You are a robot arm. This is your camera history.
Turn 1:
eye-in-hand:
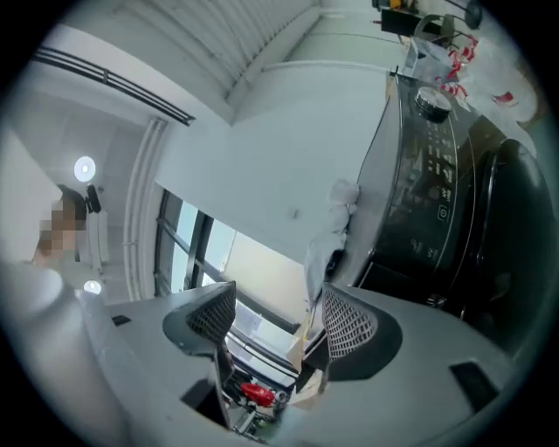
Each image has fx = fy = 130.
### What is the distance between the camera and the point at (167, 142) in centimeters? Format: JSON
{"result_cm": 219}

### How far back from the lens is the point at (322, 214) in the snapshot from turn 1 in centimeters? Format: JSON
{"result_cm": 104}

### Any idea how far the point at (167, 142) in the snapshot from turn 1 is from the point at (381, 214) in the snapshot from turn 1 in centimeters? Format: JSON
{"result_cm": 378}

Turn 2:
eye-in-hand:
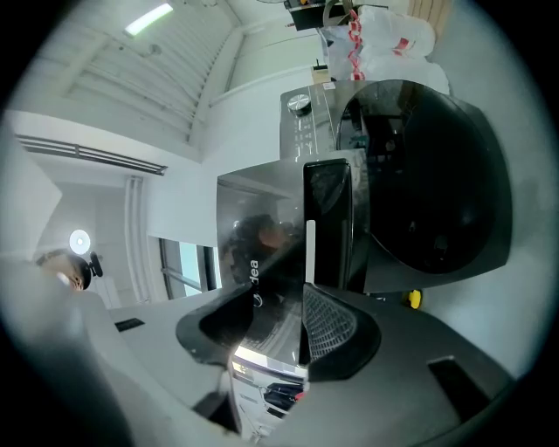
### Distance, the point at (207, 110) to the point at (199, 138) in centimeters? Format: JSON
{"result_cm": 58}

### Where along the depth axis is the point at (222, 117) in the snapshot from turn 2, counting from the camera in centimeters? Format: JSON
{"result_cm": 159}

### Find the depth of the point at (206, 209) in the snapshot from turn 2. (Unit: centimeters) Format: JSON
{"result_cm": 164}

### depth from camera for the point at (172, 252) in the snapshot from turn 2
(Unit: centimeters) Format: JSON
{"result_cm": 254}

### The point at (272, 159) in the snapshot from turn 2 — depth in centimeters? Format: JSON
{"result_cm": 133}

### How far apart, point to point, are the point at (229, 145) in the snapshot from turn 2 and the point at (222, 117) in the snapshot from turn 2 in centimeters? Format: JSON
{"result_cm": 61}

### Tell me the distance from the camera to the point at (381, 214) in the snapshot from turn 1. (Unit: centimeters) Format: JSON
{"result_cm": 14}

